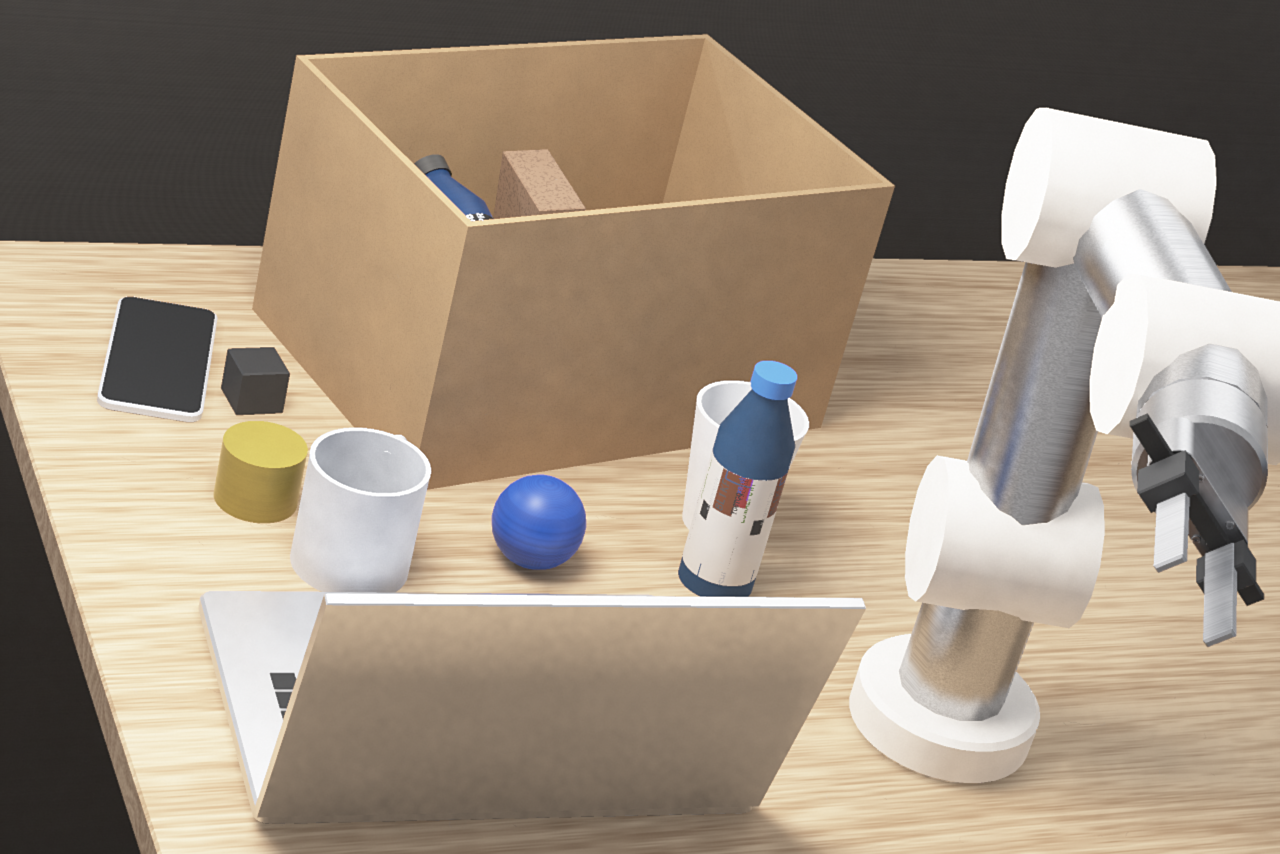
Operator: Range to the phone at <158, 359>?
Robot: Its depth is about 2.03 m.
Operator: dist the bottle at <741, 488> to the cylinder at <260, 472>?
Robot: approx 0.33 m
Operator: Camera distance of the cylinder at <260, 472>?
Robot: It's 1.87 m away.
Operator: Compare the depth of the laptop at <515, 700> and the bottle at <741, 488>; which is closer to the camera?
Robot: The closer one is the laptop.
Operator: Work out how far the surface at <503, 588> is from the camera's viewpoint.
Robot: Close to 1.89 m.
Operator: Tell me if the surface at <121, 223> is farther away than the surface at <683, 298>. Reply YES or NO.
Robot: YES
